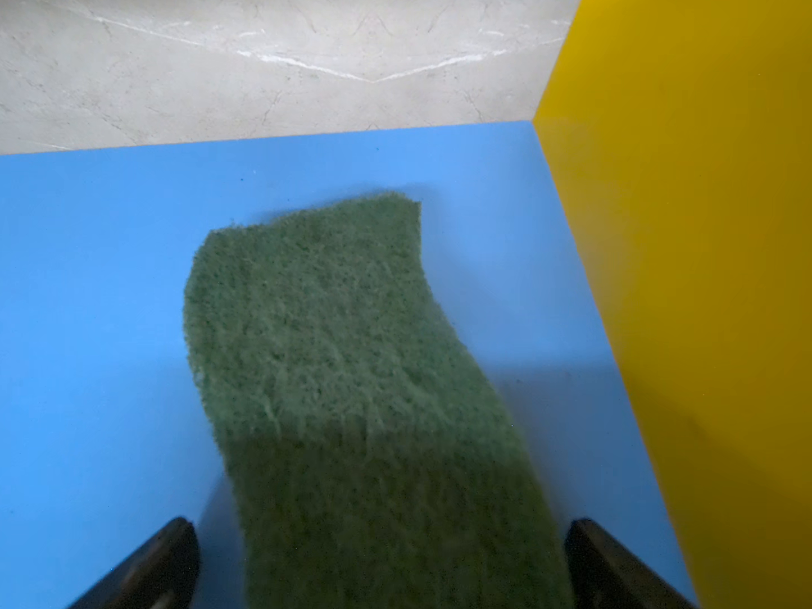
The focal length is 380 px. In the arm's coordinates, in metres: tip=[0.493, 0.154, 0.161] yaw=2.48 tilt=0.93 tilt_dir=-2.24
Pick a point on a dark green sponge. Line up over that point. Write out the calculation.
Dark green sponge: pixel (404, 554)
Spot straight below the gripper: (378, 535)
Gap right in the image ≈ 0.005 m
Gap up in the image ≈ -0.002 m
Image right, in the arm's axes = (cos(yaw), sin(yaw)) = (cos(2.48), sin(2.48)) = (-0.789, 0.614)
Image up, in the arm's axes = (-sin(yaw), cos(yaw)) = (-0.614, -0.789)
Move = gap right · image right + gap up · image up = 0.005 · (-0.789, 0.614) + (-0.002) · (-0.614, -0.789) = (-0.003, 0.005) m
New position = tip + move = (0.493, 0.154) + (-0.003, 0.005) = (0.490, 0.159) m
Length of the move = √((-0.003)² + 0.005²) = 0.006 m
Lined up before moving (within 0.02 m)? 0.006 < 0.02, so yes
